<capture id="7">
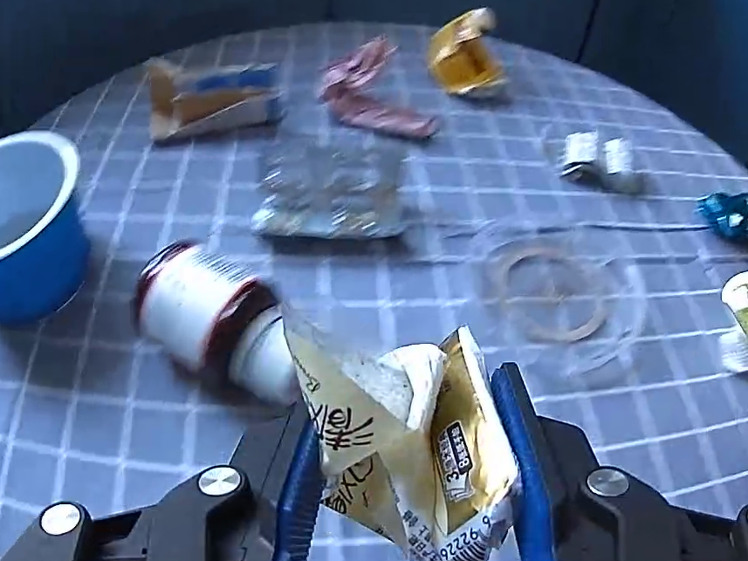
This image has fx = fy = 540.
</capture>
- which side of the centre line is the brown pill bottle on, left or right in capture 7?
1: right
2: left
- 2
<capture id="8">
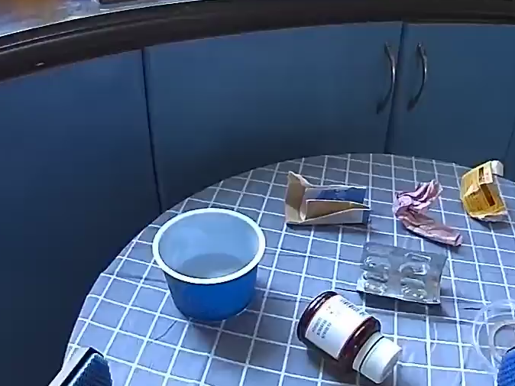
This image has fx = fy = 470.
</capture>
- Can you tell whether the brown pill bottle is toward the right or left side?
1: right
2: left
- 1
